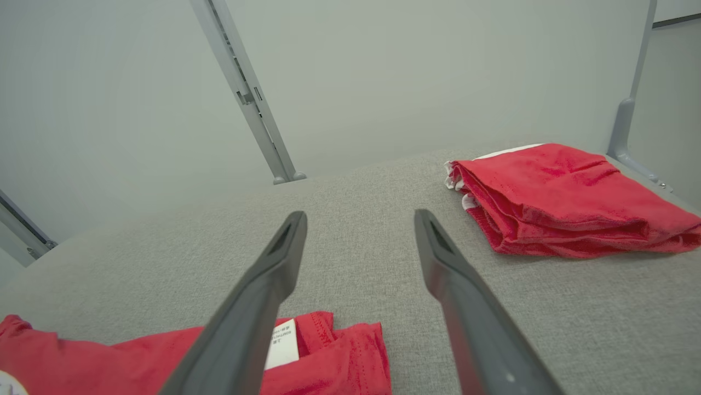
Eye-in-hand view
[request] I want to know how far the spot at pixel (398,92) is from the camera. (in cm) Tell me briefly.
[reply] The z-distance from the camera to the spot at pixel (398,92) is 71.0 cm.
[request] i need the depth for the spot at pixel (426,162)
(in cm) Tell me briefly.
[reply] From the viewpoint of this photo, the spot at pixel (426,162) is 42.5 cm away.
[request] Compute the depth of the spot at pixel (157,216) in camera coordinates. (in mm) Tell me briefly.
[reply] The spot at pixel (157,216) is at a depth of 524 mm.
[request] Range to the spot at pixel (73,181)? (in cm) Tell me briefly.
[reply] The distance between the lens and the spot at pixel (73,181) is 88.9 cm.
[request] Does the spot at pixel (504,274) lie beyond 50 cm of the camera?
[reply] No
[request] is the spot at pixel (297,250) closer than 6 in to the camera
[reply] Yes
